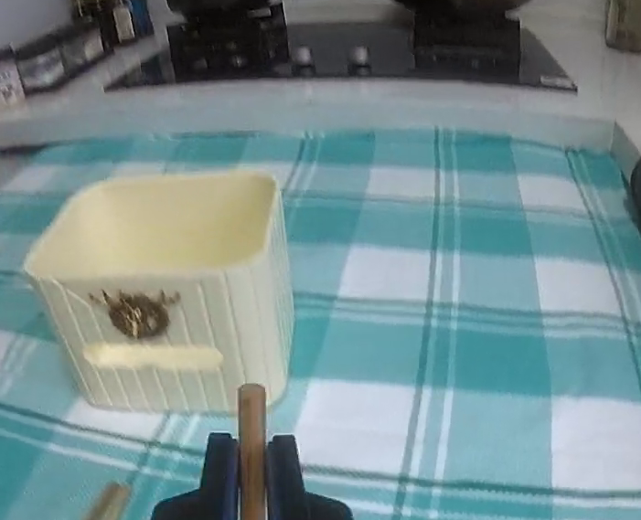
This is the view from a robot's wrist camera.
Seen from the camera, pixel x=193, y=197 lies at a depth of 0.418 meters.
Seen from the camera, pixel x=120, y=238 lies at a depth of 0.430 meters.
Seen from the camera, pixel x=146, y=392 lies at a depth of 0.367 meters.
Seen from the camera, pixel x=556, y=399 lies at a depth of 0.368 meters.
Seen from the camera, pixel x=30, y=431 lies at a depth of 0.362 meters.
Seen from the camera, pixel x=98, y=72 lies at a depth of 0.981 meters.
